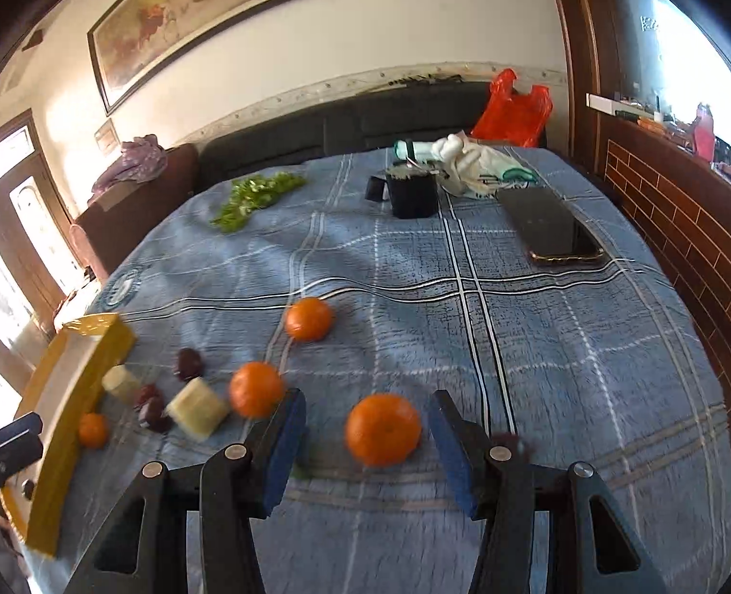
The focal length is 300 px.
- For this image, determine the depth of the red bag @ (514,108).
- Around 75.4 centimeters.
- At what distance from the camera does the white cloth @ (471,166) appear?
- Around 31.3 centimeters.
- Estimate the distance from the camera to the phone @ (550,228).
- Around 23.9 centimeters.
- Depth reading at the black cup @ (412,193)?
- Around 30.6 centimeters.
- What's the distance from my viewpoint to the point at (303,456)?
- Around 15.1 centimeters.
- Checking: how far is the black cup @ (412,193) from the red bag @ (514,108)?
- Around 83.0 centimeters.
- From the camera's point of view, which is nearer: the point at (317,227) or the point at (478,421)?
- The point at (478,421).
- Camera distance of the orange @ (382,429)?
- Around 12.8 centimeters.
